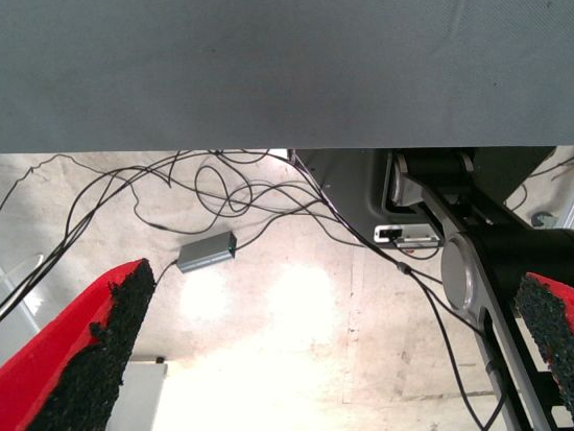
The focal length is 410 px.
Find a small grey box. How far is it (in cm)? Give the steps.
Pixel: (216, 248)
Endpoints: (177, 261), (236, 243)
Size in the image = √((236 - 177)² + (261 - 243)²) = 62 px
True size ≈ 22.1 cm
Depth = focal length · true size / size in the image = 410 · 22.1 / 62 = 146.1 cm
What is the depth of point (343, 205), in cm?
100.2
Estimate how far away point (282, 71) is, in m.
0.221
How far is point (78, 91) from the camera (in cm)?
22.4
